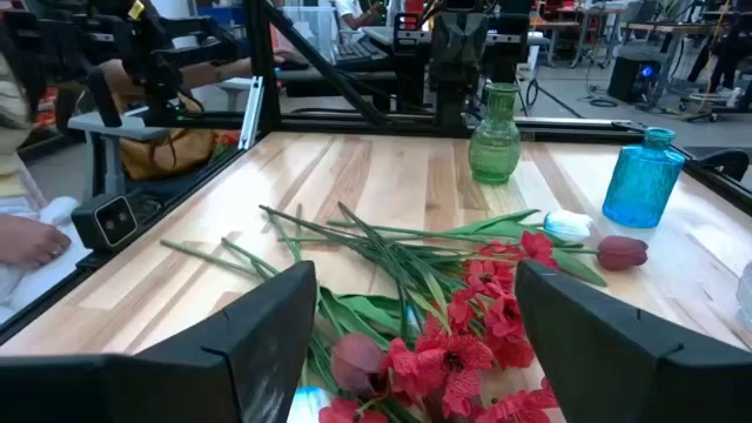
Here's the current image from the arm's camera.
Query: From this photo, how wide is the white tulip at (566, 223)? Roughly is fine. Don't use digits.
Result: Three centimetres.
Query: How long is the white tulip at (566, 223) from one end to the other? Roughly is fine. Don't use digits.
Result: Five centimetres.
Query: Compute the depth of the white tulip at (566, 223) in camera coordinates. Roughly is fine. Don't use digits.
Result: Thirty-nine centimetres.
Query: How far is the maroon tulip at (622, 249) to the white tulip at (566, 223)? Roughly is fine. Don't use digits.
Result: Five centimetres.
